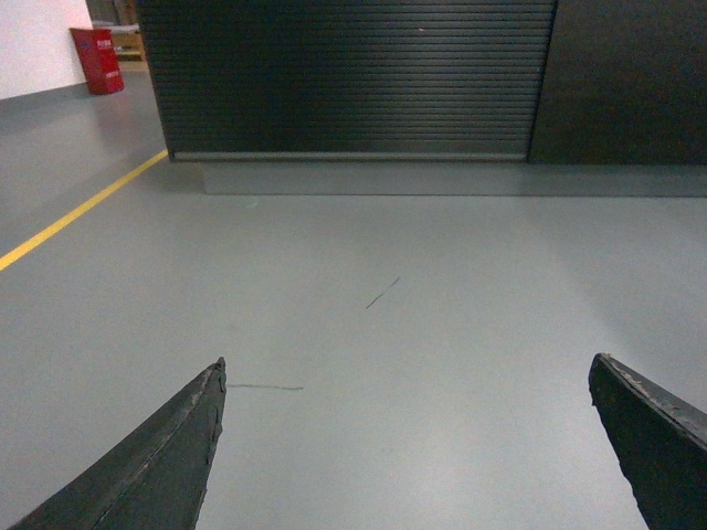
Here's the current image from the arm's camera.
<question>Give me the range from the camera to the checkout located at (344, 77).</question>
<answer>Approximately 1.46 m.</answer>
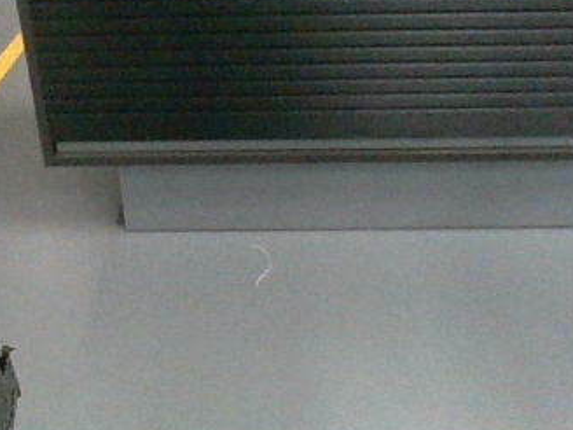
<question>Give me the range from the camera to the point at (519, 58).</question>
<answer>Approximately 0.92 m.</answer>
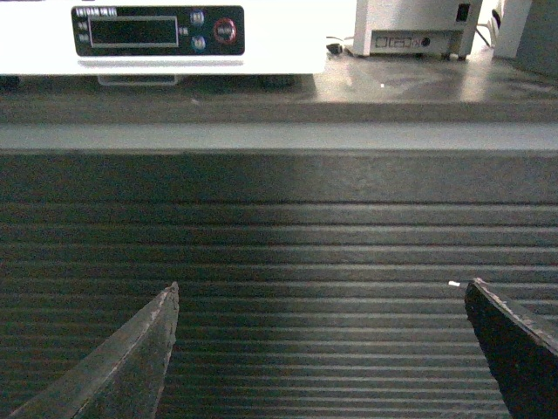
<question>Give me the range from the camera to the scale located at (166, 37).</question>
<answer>Approximately 0.29 m.</answer>
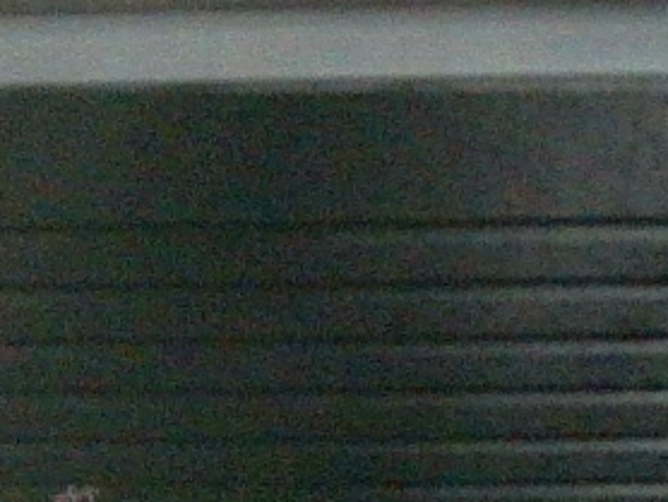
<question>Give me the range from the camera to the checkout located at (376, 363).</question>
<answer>Approximately 0.33 m.</answer>
